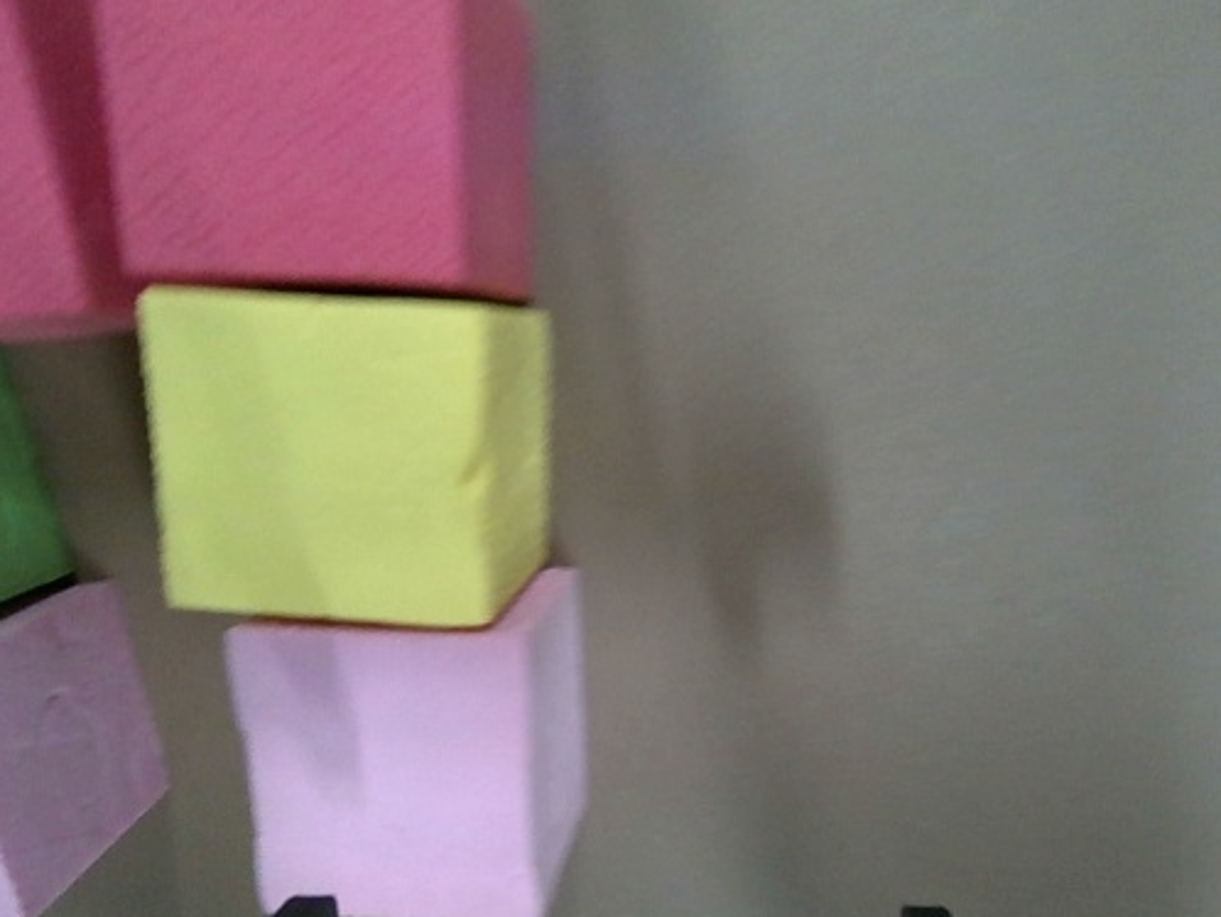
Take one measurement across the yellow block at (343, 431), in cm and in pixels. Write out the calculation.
Real span ≈ 5.8 cm
Endpoints: (334, 618), (350, 297)
Span in the image = √((350 − 334)² + (618 − 297)²) = 321 px
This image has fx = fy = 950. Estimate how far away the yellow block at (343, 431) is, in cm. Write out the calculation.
Depth = focal length × real span / span in the image = 950 × 5.8 / 321 = 17.2 cm
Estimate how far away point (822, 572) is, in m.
0.23
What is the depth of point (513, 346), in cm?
18.3
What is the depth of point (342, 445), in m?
0.17
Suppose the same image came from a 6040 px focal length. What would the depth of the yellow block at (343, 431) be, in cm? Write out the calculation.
Depth = focal length × real span / span in the image = 6040 × 5.8 / 321 = 109.1 cm
